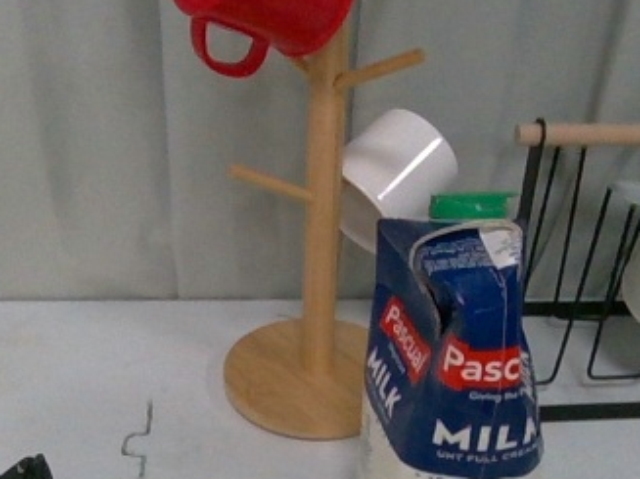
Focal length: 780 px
**Question:** In this photo, does the spot at pixel (601, 12) lie less than 800 mm from the point the shot was taken from? True or false?
**Answer:** True.

**Question:** How far apart are the spot at pixel (91, 397) and the spot at pixel (588, 347) in real space, point to point?
**Answer:** Approximately 355 mm.

**Question:** Which one is closer to the lens, the spot at pixel (71, 85) or the spot at pixel (410, 261), in this image?
**Answer:** The spot at pixel (410, 261).

**Question:** Is the spot at pixel (91, 397) at less than 1000 mm from the camera? True or false?
**Answer:** True.

**Question:** distance camera the spot at pixel (588, 347)
**Answer:** Approximately 575 mm.

